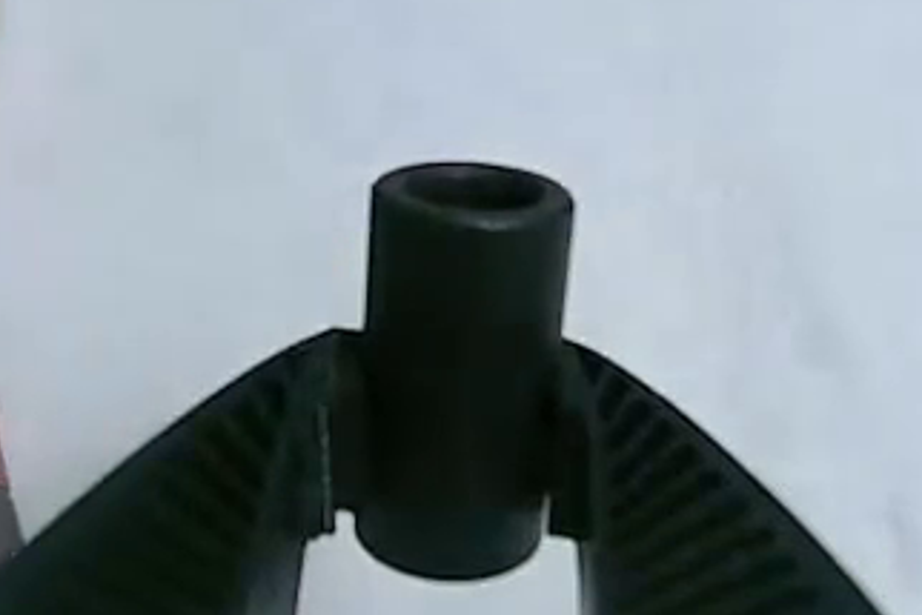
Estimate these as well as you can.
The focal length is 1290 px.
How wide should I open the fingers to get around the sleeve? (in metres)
Approx. 0.024 meters
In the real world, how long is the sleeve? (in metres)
Approx. 0.043 meters
